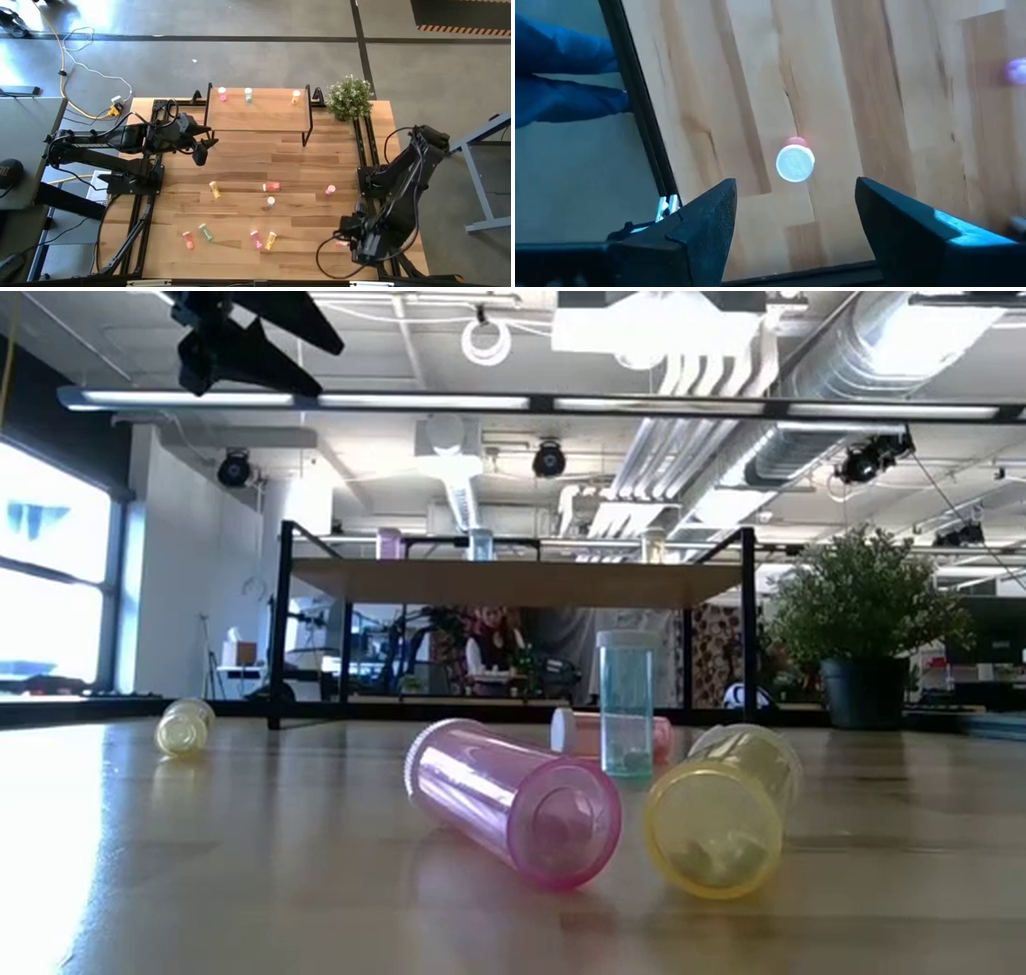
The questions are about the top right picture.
Query: The upright white-capped reddish bottle at column 795, row 163: still ahead of the fingertips after they advance 13 cm in the direction they face? Reply YES or NO.
Result: NO
